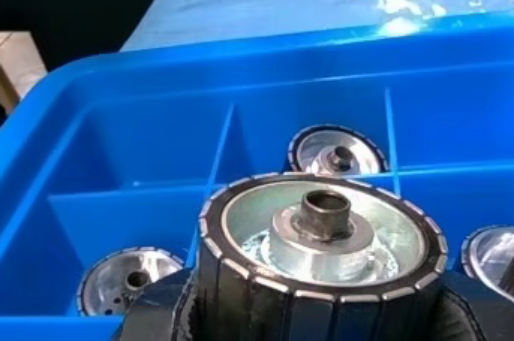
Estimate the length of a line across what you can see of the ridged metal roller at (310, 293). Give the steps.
True size ≈ 3.3 cm
Endpoints: (198, 289), (433, 299)
Size in pixels = sqrt((433 - 198)^2 + (299 - 289)^2) = 235 px
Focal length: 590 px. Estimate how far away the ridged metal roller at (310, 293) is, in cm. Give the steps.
Depth = focal length * true size / size in pixels = 590 * 3.3 / 235 = 8.3 cm
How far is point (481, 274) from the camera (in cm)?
14.3
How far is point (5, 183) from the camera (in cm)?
16.7
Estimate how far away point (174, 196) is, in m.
0.168
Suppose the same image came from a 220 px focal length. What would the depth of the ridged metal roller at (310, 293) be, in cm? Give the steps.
Depth = focal length * true size / size in pixels = 220 * 3.3 / 235 = 3.1 cm
